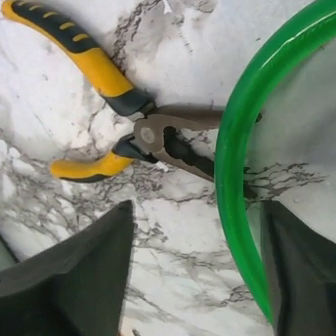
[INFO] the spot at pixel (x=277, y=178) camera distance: 6.6 in
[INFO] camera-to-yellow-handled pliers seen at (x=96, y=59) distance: 7.4 in
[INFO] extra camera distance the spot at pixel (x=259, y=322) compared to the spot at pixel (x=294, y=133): 3.3 in
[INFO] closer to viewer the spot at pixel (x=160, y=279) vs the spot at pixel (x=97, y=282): the spot at pixel (x=97, y=282)
